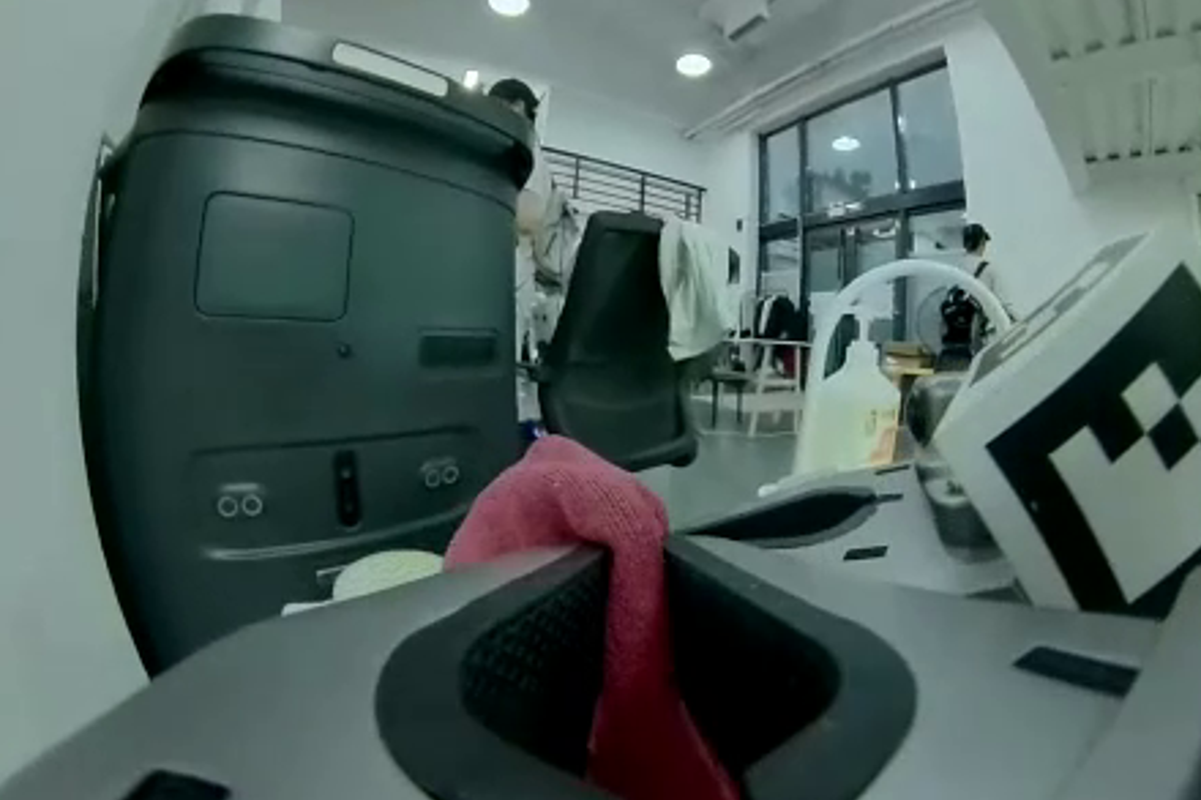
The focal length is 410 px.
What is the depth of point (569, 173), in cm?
561.4
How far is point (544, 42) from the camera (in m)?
5.04
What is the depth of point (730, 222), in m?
6.73
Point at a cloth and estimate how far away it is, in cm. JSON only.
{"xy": [694, 258], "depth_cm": 88.4}
